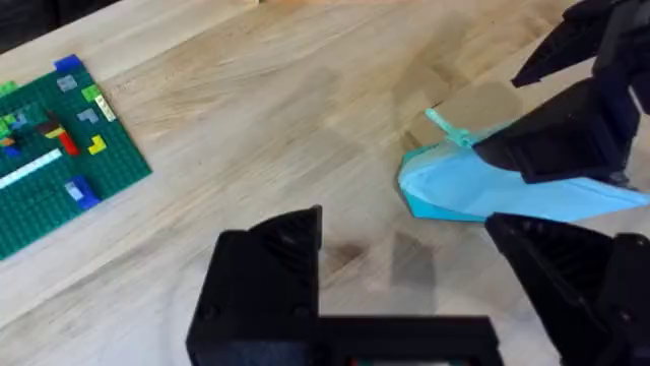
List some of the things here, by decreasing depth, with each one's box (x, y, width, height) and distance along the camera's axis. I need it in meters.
- blue lego brick: [54, 54, 29, 18]; 0.407 m
- lime green lego brick: [81, 84, 21, 19]; 0.404 m
- yellow lego brick: [88, 135, 19, 20]; 0.392 m
- green lego baseplate: [0, 57, 151, 202]; 0.386 m
- white lego brick: [0, 148, 62, 41]; 0.383 m
- blue lego brick: [65, 176, 36, 33]; 0.365 m
- white lego brick: [65, 182, 18, 19]; 0.363 m

